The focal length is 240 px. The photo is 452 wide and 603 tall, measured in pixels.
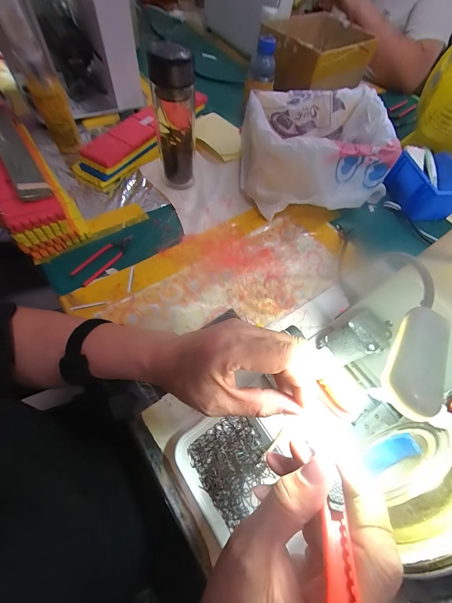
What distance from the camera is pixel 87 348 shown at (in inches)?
10.52

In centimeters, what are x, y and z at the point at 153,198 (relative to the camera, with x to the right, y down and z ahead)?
(-15.2, -21.5, 51.0)

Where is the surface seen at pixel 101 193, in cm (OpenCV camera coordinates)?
(-26.7, -23.1, 52.2)

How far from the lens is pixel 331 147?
0.401m

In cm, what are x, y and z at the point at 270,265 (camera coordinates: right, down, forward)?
(7.9, -6.4, 43.7)

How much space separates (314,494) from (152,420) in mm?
227

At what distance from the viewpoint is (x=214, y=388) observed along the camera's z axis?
192mm

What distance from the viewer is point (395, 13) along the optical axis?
0.941 m

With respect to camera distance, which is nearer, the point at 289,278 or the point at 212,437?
the point at 212,437

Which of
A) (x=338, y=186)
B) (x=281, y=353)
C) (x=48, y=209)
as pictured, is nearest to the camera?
(x=281, y=353)

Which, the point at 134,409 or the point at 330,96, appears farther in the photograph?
the point at 330,96

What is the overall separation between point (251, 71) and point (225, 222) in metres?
0.483

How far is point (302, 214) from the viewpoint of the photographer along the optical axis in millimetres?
527

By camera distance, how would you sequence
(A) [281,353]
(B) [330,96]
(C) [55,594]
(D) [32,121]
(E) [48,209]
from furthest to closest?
1. (D) [32,121]
2. (B) [330,96]
3. (E) [48,209]
4. (C) [55,594]
5. (A) [281,353]

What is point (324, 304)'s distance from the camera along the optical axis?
1.355 ft

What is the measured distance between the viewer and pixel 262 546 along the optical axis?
0.137 metres

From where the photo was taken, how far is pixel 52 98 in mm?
551

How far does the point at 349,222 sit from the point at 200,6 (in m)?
2.026

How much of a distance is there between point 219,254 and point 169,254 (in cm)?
8.7

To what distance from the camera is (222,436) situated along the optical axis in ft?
0.990

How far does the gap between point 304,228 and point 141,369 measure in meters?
0.412

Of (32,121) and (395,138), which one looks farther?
(32,121)

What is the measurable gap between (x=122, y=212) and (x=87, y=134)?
14.84 inches
